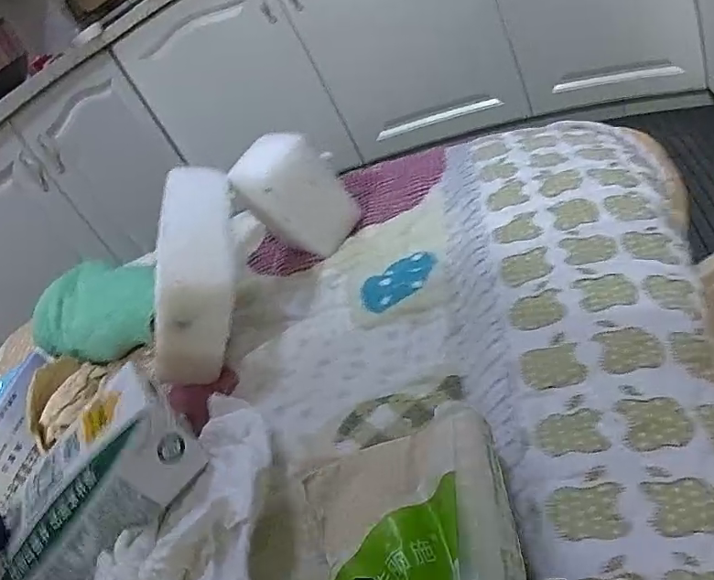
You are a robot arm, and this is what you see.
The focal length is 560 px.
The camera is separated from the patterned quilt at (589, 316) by 166 millimetres.
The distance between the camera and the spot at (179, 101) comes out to 1438 millimetres.
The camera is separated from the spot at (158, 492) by 182 millimetres.
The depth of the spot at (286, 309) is 256 millimetres.
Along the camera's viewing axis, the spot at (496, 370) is 171 millimetres out.
